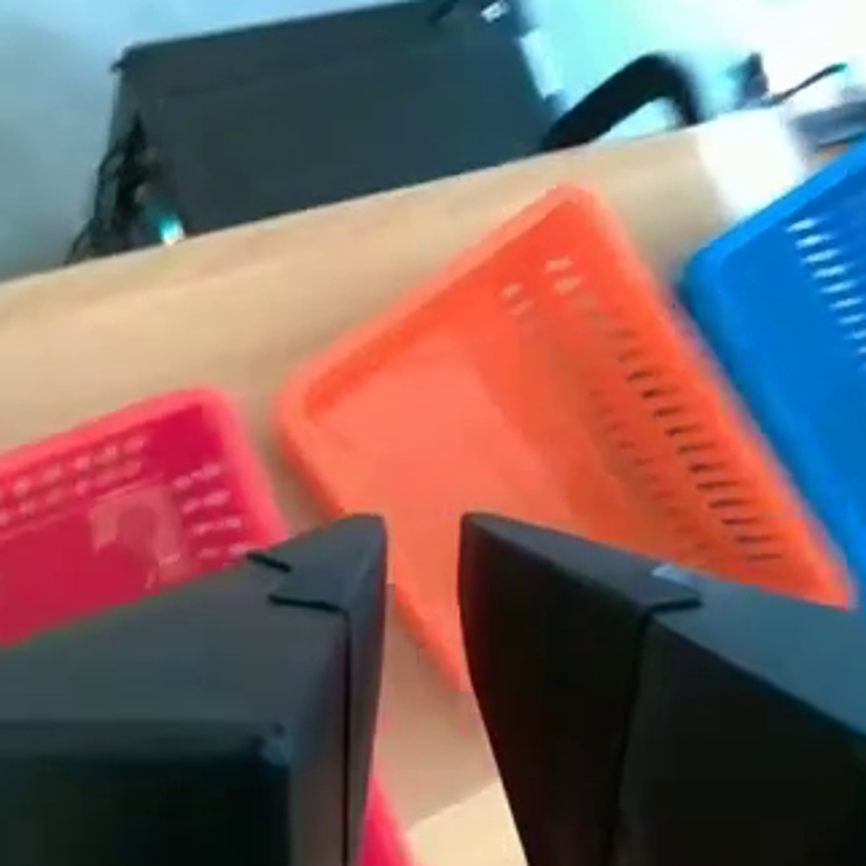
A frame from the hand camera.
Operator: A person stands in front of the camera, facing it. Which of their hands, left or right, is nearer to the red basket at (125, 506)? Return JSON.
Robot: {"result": "right"}
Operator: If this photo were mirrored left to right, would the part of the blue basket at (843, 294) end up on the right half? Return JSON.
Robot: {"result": "no"}
